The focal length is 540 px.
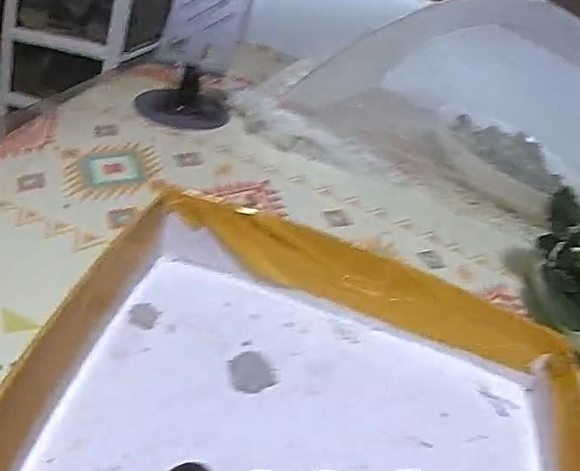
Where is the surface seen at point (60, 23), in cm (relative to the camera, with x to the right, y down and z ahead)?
(-60.4, -58.6, 127.3)

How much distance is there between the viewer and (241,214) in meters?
0.266

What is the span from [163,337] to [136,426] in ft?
0.162

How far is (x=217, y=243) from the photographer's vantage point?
0.274 m

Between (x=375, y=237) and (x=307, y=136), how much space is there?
4.50 inches

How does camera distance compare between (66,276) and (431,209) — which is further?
(431,209)

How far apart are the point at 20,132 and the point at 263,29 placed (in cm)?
60.5

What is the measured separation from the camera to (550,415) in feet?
0.797

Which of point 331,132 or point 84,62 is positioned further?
point 84,62

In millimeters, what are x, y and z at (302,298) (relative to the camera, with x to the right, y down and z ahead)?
(7, 33, 279)

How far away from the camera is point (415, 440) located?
227 mm

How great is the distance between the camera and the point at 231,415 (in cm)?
21.4

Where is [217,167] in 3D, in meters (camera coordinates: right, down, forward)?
(-0.051, -0.049, 0.380)

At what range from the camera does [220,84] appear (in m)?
0.509

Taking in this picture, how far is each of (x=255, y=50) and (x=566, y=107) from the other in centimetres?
35.6

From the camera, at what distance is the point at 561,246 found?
0.348m

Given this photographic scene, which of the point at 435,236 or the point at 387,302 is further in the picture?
the point at 435,236

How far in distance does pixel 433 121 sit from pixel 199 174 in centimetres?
23.2

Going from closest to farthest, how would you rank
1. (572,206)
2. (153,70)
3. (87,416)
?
1. (87,416)
2. (572,206)
3. (153,70)

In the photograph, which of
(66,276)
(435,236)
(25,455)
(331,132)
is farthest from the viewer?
(331,132)

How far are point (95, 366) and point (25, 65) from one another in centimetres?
142.6

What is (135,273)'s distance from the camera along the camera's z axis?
25.2 centimetres

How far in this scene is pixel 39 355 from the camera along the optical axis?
172 mm
